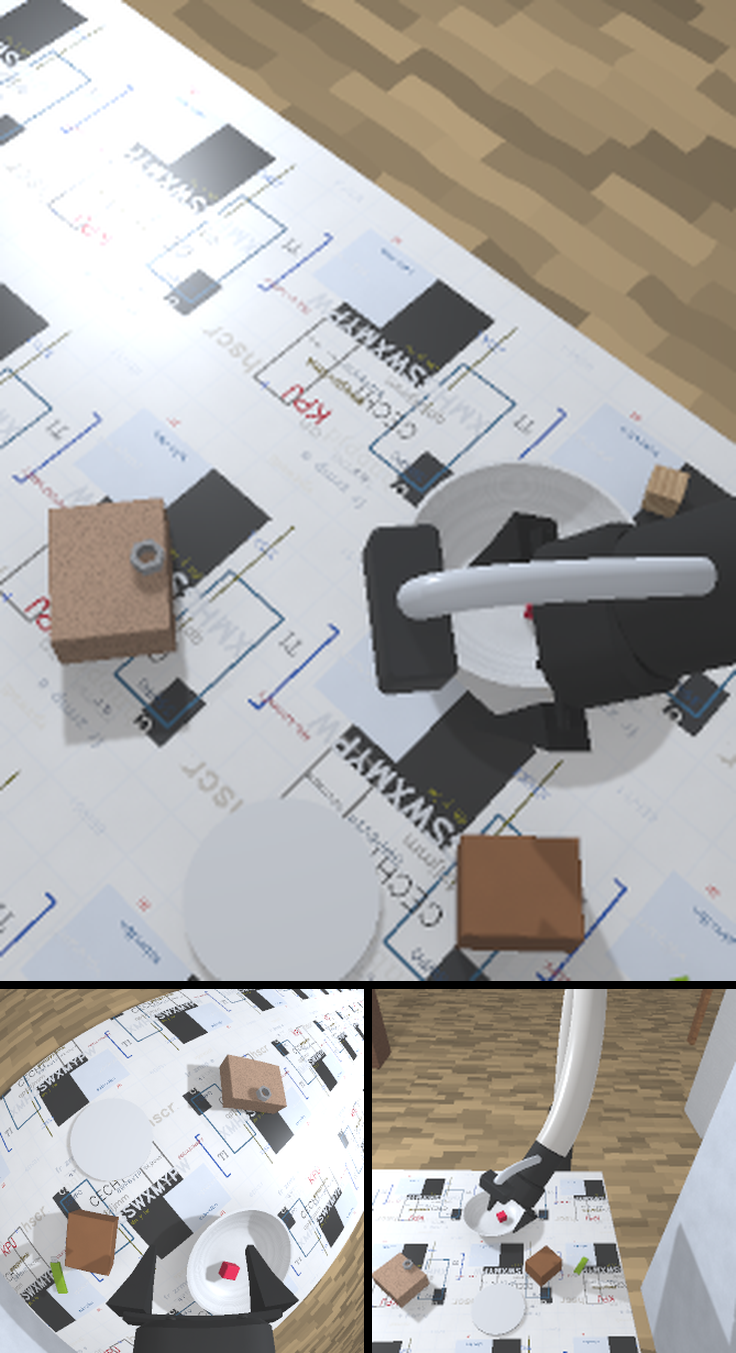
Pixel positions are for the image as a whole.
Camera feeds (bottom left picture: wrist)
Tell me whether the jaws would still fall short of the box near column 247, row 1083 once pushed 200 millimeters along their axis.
No
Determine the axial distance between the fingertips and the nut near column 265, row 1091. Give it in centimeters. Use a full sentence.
For the fingertips to be even with the nut near column 265, row 1091, the arm must advance 16.1 centimeters.
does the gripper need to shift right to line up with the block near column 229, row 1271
Yes
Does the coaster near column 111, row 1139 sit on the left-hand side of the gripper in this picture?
Yes
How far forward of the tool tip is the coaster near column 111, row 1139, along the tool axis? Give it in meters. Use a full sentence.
Projected onto the approach axis, the distance from the fingertips to the coaster near column 111, row 1139 comes to 0.117 meters.
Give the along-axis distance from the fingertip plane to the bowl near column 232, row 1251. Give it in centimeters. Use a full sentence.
The bowl near column 232, row 1251 lies ahead of the gripper tips, along the gripper axis, by 5.5 centimeters.
